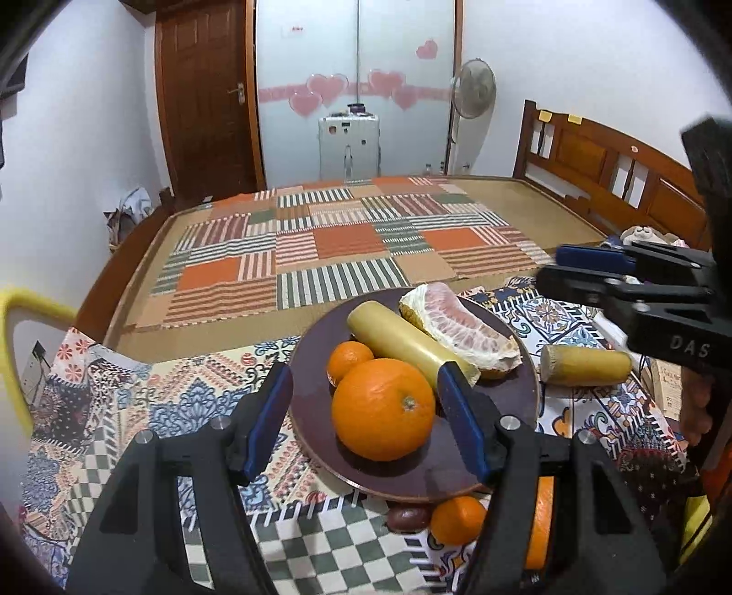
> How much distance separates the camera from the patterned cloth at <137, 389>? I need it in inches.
7.7 in.
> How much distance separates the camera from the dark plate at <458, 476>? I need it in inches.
5.6 in.
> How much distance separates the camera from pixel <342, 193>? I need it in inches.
41.8 in.
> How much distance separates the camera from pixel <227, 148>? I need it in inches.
78.9 in.
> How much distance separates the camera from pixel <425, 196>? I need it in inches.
41.9 in.
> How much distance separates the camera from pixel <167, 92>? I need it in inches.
57.4 in.
